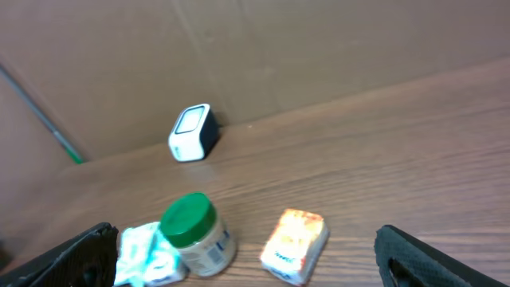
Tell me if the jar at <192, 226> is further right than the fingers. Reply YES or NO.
NO
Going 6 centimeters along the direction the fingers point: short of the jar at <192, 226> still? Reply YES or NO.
YES
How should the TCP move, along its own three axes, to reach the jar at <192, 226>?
6.6 centimeters left, 12.7 centimeters down and 14.4 centimeters forward
